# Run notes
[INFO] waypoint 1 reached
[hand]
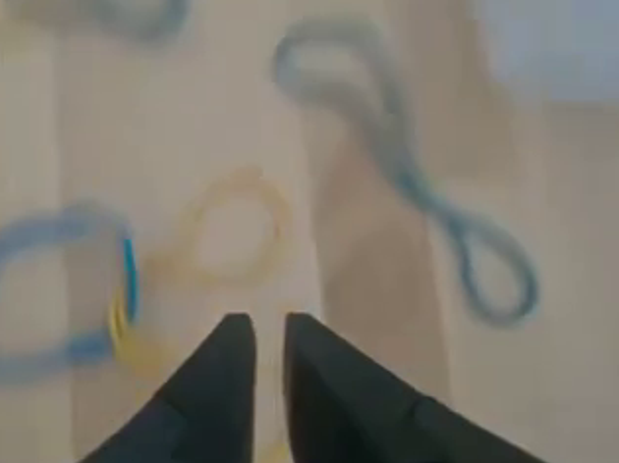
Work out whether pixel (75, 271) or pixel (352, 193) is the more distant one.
pixel (352, 193)
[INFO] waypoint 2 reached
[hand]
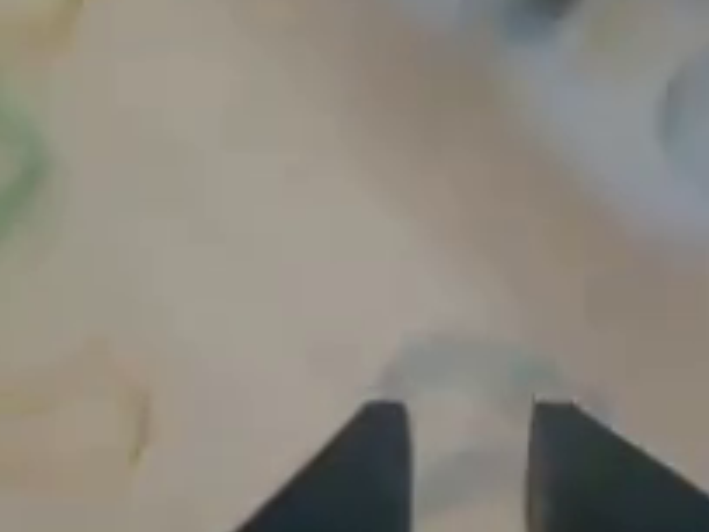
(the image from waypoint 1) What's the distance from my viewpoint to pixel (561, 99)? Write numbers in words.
thirty centimetres
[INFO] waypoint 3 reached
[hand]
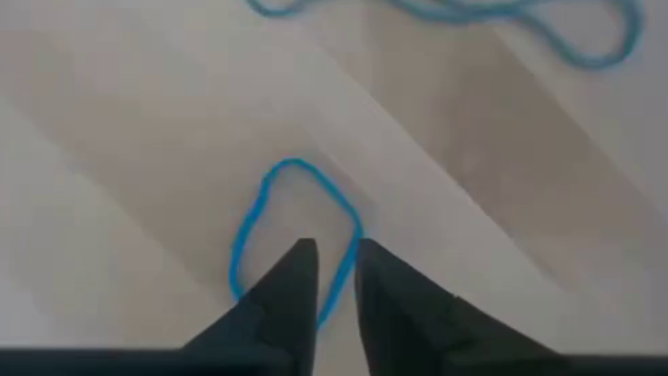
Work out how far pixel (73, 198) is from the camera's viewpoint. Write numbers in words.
fifteen centimetres
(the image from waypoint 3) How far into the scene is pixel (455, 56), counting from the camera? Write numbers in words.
seventeen centimetres
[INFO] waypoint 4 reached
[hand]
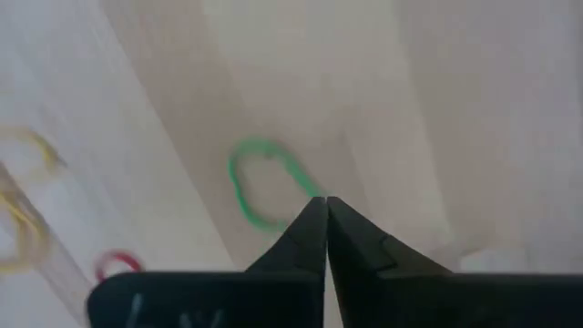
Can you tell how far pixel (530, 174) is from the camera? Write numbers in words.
nineteen centimetres
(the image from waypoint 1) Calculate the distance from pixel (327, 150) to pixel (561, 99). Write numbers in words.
eleven centimetres
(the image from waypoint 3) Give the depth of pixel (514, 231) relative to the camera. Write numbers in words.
eighteen centimetres
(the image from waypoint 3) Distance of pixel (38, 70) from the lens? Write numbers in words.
fifteen centimetres
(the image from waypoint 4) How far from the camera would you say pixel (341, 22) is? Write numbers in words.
sixteen centimetres
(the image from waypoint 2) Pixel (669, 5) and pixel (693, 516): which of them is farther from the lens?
pixel (669, 5)
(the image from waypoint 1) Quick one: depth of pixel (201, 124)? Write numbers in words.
twenty-three centimetres
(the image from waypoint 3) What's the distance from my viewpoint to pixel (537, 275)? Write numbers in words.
eighteen centimetres
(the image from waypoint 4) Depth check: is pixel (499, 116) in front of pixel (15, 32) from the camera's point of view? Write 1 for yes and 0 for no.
0
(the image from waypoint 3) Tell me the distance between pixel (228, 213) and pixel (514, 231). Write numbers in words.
eleven centimetres
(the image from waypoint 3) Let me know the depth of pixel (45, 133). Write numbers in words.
fifteen centimetres
